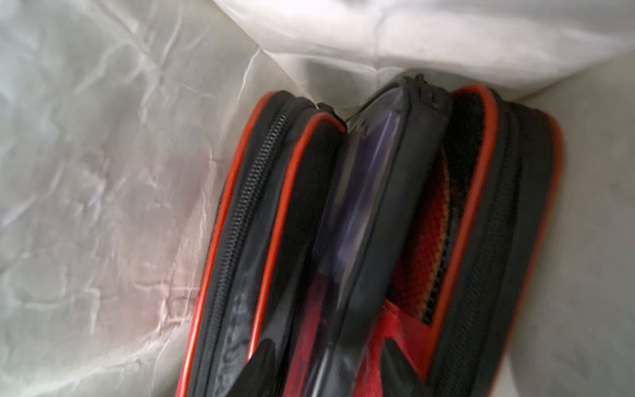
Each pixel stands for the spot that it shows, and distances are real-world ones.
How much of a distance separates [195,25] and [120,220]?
8.2cm

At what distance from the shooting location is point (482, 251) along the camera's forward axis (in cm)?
9.4

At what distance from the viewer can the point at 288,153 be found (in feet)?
0.379

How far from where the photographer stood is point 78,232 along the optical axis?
0.099 m

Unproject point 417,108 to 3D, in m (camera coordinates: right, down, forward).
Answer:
(0.040, -0.033, 0.107)

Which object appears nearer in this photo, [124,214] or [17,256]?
[17,256]

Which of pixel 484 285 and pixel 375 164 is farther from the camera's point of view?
pixel 375 164

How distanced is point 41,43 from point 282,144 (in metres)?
0.077

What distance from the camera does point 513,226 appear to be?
94mm

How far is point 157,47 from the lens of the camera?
0.103 m

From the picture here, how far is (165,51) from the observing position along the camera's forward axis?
106 millimetres

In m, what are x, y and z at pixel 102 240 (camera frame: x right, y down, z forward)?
(-0.087, 0.016, 0.109)

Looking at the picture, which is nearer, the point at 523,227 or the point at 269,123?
the point at 523,227

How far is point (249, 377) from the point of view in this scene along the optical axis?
0.079 metres

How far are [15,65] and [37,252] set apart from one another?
5.5 centimetres

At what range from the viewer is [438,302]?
9.8cm

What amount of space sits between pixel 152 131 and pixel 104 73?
0.082 feet

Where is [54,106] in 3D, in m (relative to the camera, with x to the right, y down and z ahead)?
(-0.080, -0.026, 0.082)

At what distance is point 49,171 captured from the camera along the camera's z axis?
86 millimetres

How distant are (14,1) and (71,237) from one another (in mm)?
67

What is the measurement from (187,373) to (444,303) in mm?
114
